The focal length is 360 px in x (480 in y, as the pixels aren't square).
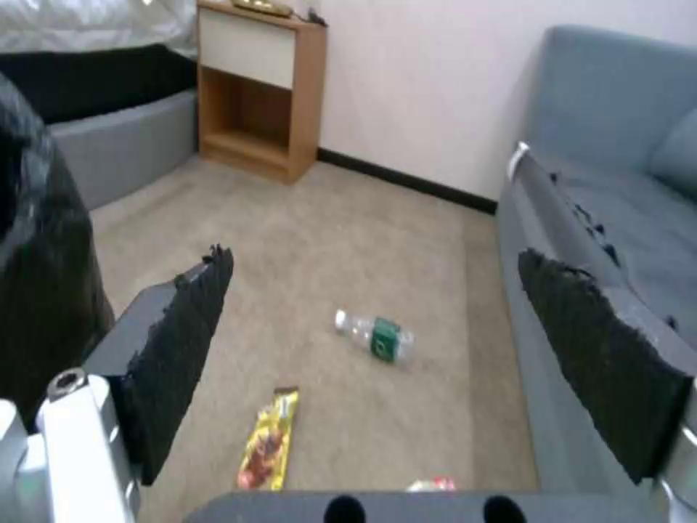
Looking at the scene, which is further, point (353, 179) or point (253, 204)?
point (353, 179)

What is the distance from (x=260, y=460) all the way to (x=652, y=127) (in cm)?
138.3

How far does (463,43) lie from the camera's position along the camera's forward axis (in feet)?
4.51

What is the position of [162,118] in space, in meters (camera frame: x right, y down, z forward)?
(-0.645, -0.373, 1.208)

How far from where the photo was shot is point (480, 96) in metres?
1.42

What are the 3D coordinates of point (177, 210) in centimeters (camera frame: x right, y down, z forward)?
(-54.3, -12.3, 111.0)

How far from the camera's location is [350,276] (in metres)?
1.01

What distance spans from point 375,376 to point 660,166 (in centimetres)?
106.0

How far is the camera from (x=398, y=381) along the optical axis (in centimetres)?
74.9

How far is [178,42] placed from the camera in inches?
49.90

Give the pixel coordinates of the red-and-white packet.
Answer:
(432,484)

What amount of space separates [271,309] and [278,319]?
0.04m

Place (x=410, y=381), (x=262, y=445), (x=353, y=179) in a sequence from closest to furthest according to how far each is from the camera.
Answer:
(x=262, y=445) < (x=410, y=381) < (x=353, y=179)

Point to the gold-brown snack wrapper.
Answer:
(269, 447)

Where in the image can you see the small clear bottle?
[375,338]

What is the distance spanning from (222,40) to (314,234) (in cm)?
64.6

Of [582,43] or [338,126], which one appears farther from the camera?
[338,126]

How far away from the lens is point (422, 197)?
1567 mm

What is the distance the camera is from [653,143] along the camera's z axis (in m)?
1.14

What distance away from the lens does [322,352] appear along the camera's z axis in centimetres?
77.3
